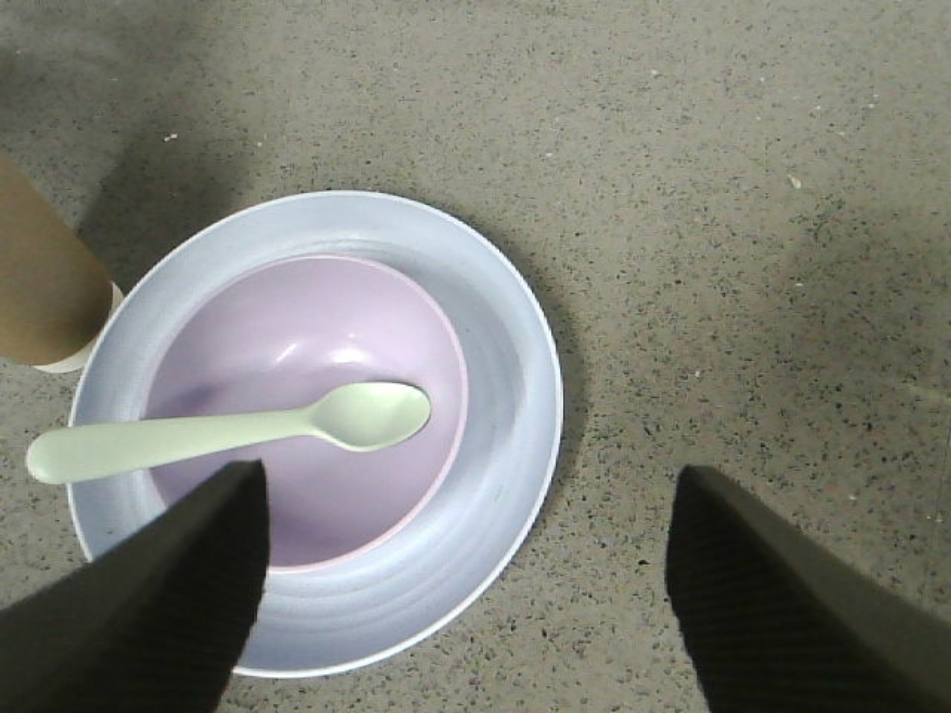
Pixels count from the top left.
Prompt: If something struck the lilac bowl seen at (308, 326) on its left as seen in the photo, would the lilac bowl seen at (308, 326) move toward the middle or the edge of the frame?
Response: the middle

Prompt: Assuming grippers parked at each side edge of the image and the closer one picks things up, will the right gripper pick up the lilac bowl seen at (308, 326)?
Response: no

